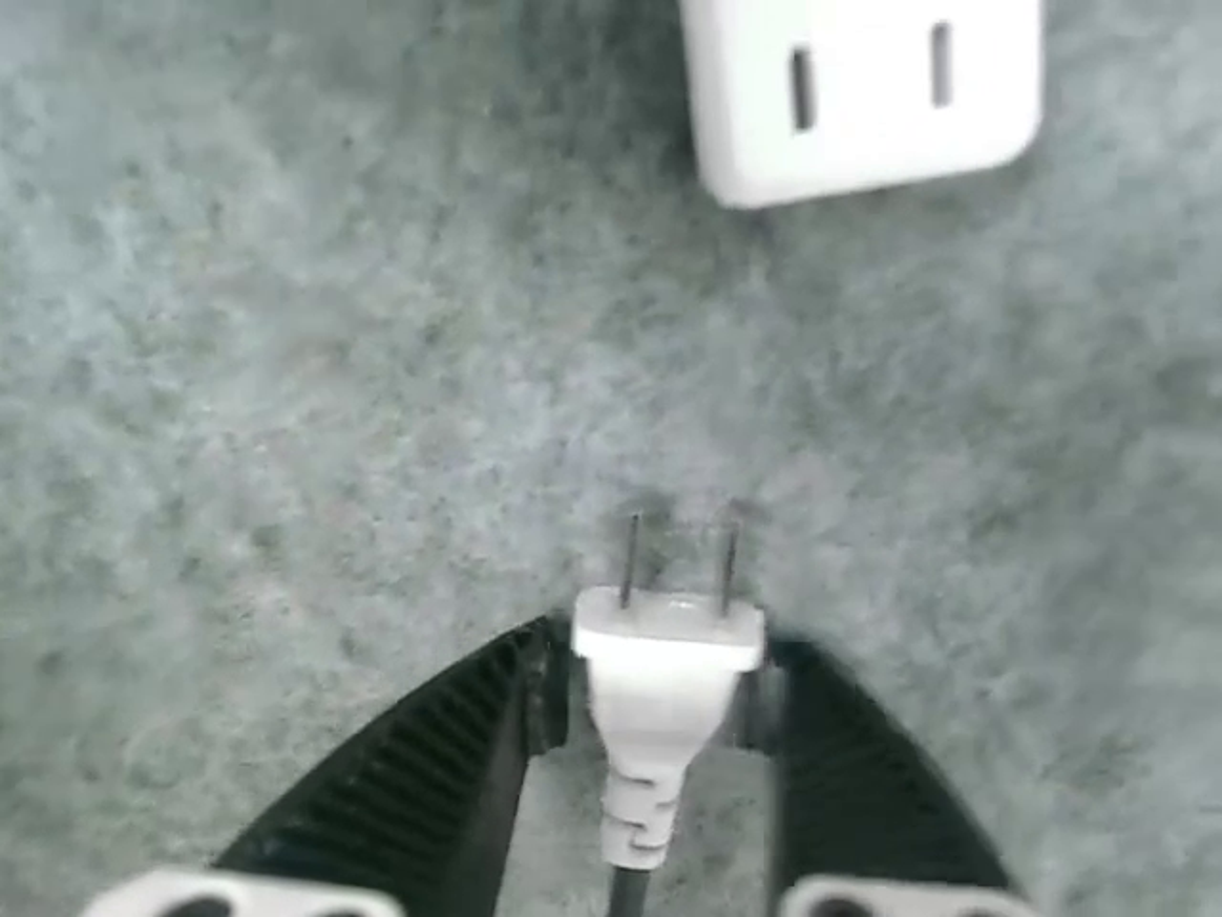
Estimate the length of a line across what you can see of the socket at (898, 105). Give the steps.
Physical size ≈ 3.0 cm
Edge pixels: (690, 105), (1043, 105)
Apparent size = 1043 - 690 = 353 px
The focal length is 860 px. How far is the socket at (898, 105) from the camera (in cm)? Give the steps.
Distance = focal length · physical size / apparent size = 860 · 3.0 / 353 = 7.3 cm
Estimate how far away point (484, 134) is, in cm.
9.5
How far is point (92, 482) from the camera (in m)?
0.118
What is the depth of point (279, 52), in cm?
9.2
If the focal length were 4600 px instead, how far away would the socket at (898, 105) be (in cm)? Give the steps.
Distance = focal length · physical size / apparent size = 4600 · 3.0 / 353 = 39.1 cm
